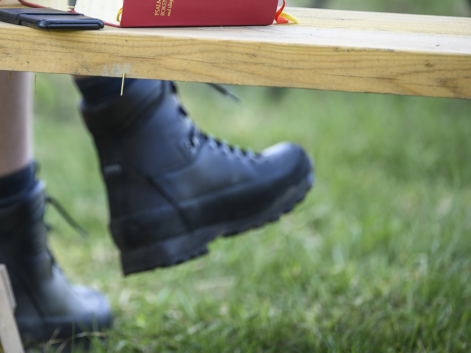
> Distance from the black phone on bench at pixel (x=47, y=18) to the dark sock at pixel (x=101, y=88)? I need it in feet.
1.1 feet
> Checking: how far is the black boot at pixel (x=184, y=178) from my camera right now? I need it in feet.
4.7 feet
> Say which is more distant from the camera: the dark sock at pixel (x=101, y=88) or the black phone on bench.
The dark sock
